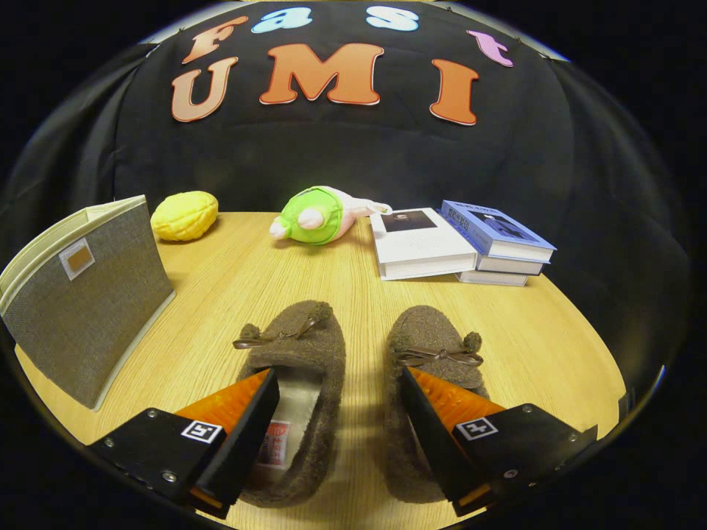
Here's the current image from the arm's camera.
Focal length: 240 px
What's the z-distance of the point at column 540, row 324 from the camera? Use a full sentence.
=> Looking through the camera, the point at column 540, row 324 is about 29.7 centimeters away.
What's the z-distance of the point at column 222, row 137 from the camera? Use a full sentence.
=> Looking through the camera, the point at column 222, row 137 is about 60.0 centimeters away.
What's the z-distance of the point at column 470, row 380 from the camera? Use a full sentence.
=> Looking through the camera, the point at column 470, row 380 is about 13.1 centimeters away.
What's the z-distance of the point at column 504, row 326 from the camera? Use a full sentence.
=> Looking through the camera, the point at column 504, row 326 is about 29.5 centimeters away.
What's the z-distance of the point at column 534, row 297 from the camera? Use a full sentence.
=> Looking through the camera, the point at column 534, row 297 is about 37.7 centimeters away.
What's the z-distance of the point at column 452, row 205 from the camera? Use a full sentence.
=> Looking through the camera, the point at column 452, row 205 is about 50.2 centimeters away.
